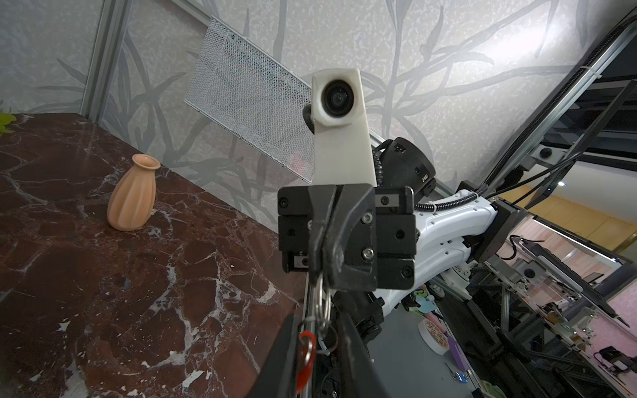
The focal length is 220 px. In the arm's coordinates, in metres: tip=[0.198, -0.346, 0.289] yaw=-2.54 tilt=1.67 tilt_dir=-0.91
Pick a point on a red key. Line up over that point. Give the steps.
Red key: at (305, 359)
Where the gripper would land: (315, 327)
Error right in the image ≈ -0.009 m
Error up in the image ≈ -0.023 m
Image right, in the arm's axes = (cos(yaw), sin(yaw)) = (cos(-2.54), sin(-2.54)) = (-0.824, -0.566)
Image up, in the arm's axes = (-sin(yaw), cos(yaw)) = (0.566, -0.824)
Move = error right · image right + error up · image up = -0.009 · (-0.824, -0.566) + (-0.023) · (0.566, -0.824) = (-0.006, 0.024) m
Target = tip + move = (0.198, -0.346) + (-0.006, 0.024) = (0.192, -0.322) m
Length of the move = √((-0.006)² + 0.024²) = 0.025 m
Lined up to begin with (within 0.02 m)? 0.025 ≥ 0.02, so no
